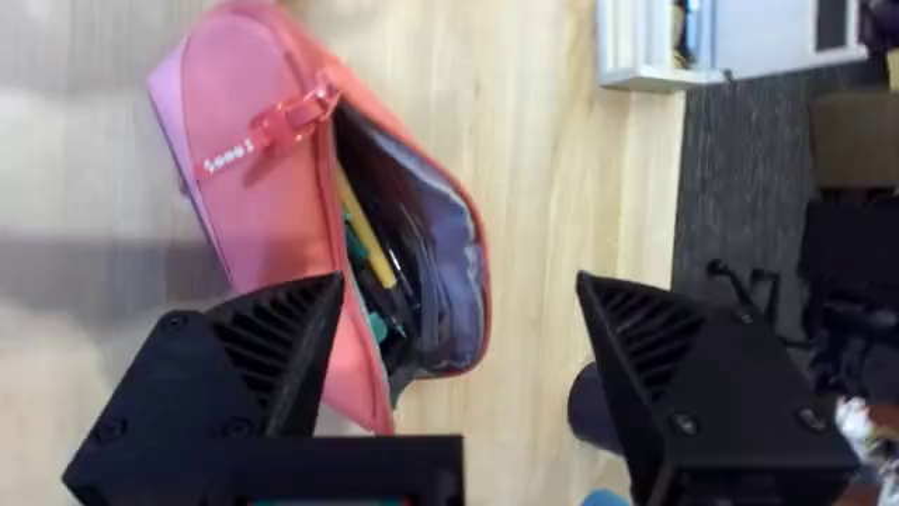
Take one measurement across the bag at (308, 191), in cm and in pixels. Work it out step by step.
Real size ≈ 22.1 cm
Opposite edges: (185, 41), (459, 373)
Size in the image = √((459 − 185)² + (373 − 41)²) = 430 px
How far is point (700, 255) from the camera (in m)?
2.158
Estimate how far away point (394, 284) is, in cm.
30.5
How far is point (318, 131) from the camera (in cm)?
22.0
